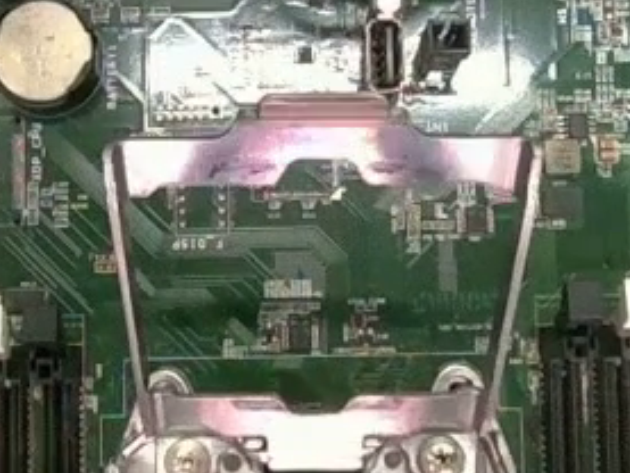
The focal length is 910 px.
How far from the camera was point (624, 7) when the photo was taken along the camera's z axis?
0.185 m

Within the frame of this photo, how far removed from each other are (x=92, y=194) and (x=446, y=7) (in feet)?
0.258

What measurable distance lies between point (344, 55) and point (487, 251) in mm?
47

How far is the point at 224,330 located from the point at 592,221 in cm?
7.4

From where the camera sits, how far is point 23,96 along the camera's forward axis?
0.562ft

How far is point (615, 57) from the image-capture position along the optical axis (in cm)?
18.3

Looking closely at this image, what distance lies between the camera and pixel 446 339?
6.79 inches

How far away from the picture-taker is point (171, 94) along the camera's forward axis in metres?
0.179

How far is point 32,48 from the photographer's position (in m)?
0.173

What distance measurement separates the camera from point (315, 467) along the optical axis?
161mm

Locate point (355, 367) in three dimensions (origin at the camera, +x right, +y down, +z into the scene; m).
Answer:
(0.008, 0.025, 0.171)

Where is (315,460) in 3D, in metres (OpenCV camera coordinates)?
(0.000, 0.041, 0.161)

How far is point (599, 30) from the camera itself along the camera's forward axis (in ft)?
0.604

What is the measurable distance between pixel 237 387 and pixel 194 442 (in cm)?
1.4

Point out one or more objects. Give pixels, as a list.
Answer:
- cpu cover (321,158)
